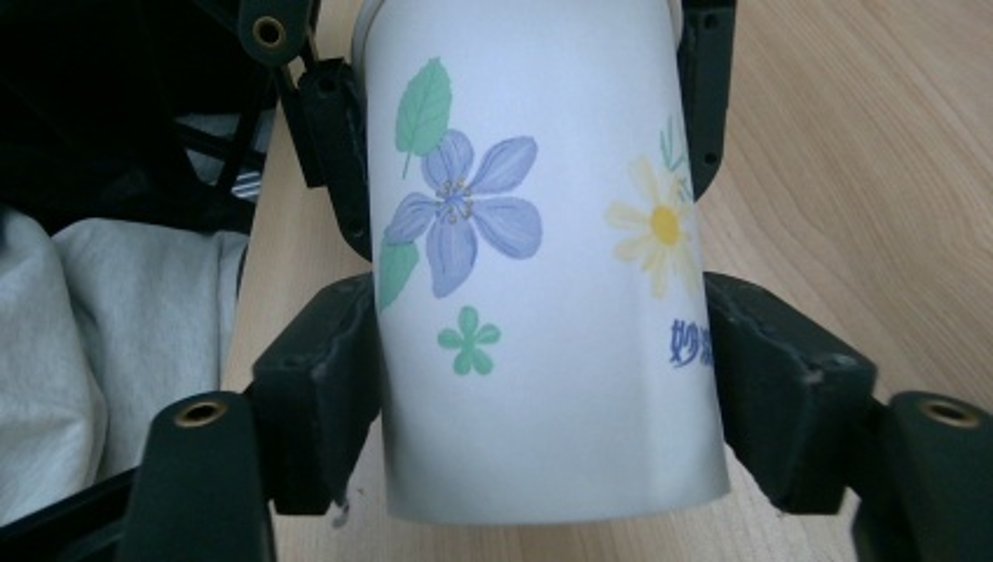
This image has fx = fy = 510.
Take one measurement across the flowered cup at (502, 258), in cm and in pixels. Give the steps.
True size ≈ 4.9 cm
Opposite edges: (375, 268), (697, 243)
Size in pixels = sqrt((697 - 375)^2 + (268 - 243)^2) = 323 px
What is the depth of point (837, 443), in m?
0.065
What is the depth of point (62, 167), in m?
0.288
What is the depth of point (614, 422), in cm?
6.6
